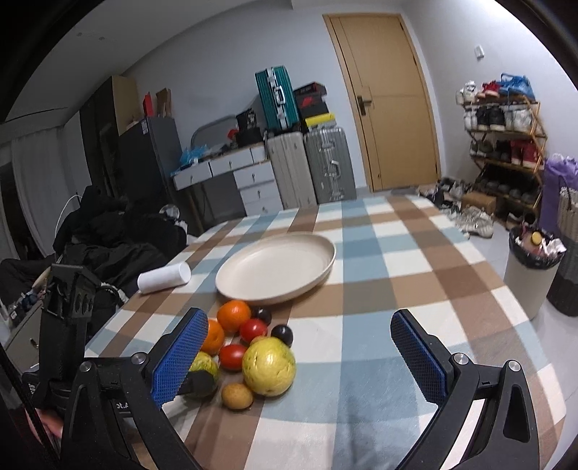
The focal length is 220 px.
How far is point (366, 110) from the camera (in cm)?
192.2
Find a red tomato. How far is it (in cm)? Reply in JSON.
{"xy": [231, 354], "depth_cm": 19.8}
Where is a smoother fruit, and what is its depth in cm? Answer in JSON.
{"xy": [233, 313], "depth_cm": 24.3}
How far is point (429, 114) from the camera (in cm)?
184.2
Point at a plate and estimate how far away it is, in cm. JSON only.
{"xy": [277, 268], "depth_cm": 37.5}
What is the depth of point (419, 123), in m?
1.911
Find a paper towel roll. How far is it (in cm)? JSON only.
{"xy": [173, 274], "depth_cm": 38.7}
